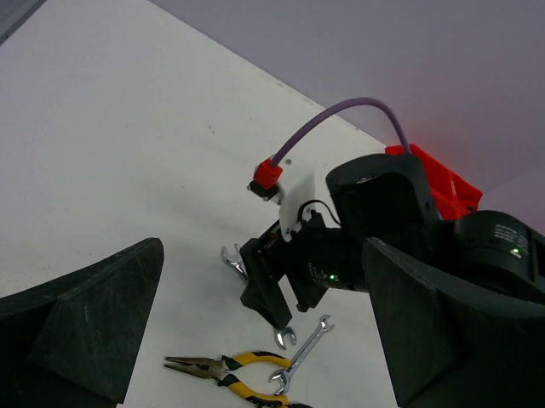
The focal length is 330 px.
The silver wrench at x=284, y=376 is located 0.362 m from the end effector's fingertips.
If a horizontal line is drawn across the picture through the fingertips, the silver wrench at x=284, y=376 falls below it.
